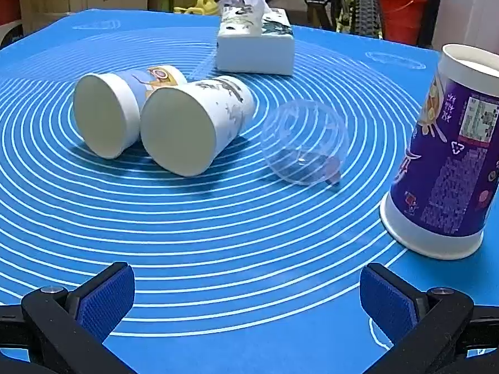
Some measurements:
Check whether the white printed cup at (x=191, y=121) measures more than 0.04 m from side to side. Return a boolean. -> true
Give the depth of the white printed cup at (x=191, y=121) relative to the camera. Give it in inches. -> 11.2
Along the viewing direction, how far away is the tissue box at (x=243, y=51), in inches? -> 18.1
